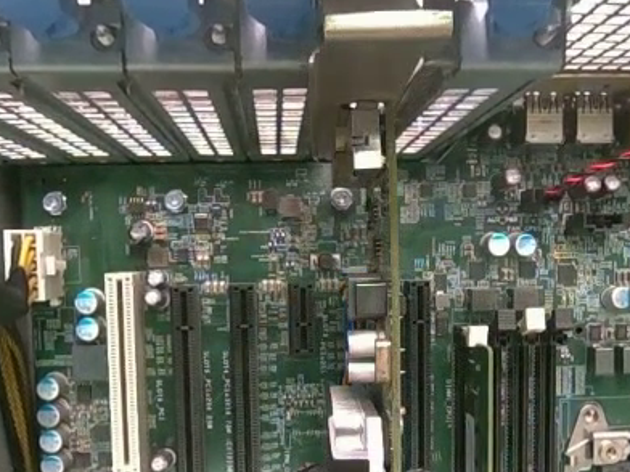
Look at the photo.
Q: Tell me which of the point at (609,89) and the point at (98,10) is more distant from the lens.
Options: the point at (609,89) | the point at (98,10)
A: the point at (609,89)
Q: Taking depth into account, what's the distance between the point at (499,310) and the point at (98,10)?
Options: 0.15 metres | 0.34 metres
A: 0.15 metres
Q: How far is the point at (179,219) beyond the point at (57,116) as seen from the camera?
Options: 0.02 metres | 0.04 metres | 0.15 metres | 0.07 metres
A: 0.07 metres
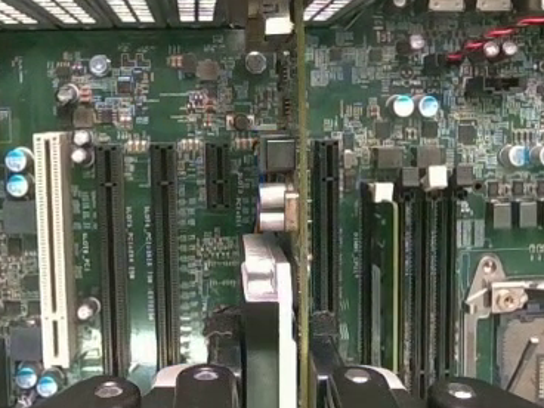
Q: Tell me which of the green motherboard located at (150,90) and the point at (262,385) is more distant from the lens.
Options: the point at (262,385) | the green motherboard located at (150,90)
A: the green motherboard located at (150,90)
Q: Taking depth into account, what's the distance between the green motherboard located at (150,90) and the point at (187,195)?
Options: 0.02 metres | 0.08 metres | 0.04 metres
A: 0.04 metres
